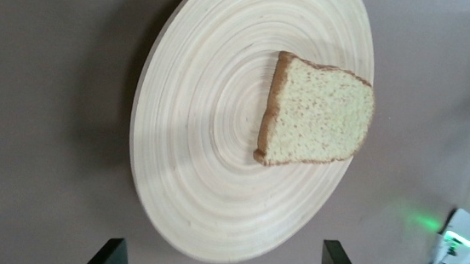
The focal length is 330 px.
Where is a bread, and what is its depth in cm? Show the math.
Pixel: (319, 113)
Edge pixels: (306, 162), (330, 66)
Size in the image = √((330 − 306)² + (162 − 66)²) = 99 px
Physical size ≈ 10.8 cm
Depth = focal length × physical size ÷ size in the image = 330 × 10.8 ÷ 99 = 36.0 cm
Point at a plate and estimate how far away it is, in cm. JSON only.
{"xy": [200, 140], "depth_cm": 29.7}
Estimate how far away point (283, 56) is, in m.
0.322
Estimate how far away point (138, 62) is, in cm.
25.6
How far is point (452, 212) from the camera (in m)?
1.109
